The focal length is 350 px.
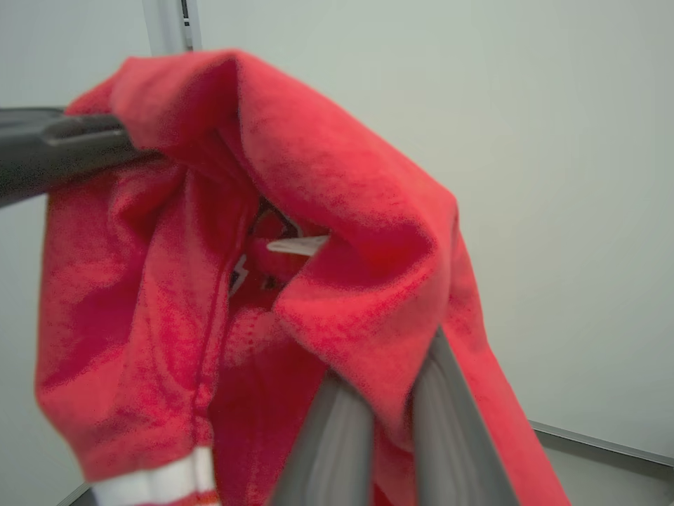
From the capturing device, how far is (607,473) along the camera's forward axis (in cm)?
58.4

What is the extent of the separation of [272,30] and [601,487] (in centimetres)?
99.9

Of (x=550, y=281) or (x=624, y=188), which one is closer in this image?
(x=624, y=188)

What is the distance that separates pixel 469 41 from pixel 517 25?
0.063 meters

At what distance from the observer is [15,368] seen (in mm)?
490

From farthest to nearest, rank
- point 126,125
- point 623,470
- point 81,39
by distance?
point 623,470
point 81,39
point 126,125

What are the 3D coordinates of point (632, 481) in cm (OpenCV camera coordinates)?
(55.1, 43.2, 56.2)

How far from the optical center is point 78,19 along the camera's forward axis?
0.472 metres

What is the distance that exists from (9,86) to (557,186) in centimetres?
72.5

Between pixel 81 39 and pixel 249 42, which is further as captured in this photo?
pixel 249 42

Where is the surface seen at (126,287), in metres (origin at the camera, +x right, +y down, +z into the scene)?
(-0.063, 0.010, 0.110)

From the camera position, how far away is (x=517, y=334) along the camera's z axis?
0.579 meters

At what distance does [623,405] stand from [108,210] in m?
0.753

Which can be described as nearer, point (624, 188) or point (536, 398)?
point (624, 188)

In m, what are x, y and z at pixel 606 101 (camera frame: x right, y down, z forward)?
(0.351, -0.199, 0.403)

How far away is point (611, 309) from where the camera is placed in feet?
1.602

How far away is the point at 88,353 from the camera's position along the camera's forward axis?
0.110 metres

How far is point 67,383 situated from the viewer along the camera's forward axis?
0.107 meters

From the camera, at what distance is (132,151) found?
107 mm

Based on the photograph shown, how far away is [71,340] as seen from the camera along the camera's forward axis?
0.108 m

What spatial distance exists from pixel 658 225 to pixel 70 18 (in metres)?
0.839

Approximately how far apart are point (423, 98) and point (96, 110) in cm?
49.3

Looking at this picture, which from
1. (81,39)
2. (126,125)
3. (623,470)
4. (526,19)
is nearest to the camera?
(126,125)
